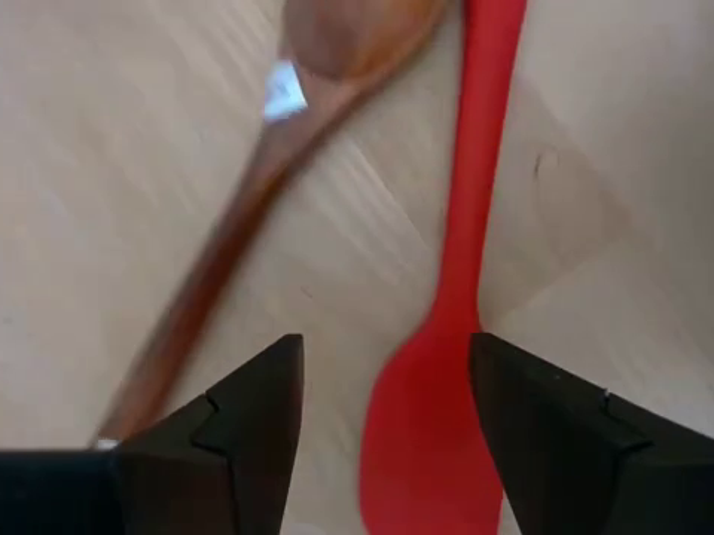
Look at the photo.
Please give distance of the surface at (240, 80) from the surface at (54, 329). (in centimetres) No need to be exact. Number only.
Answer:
9
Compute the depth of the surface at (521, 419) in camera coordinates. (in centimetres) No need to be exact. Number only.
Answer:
8
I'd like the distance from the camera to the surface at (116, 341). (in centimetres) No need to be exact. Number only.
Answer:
14
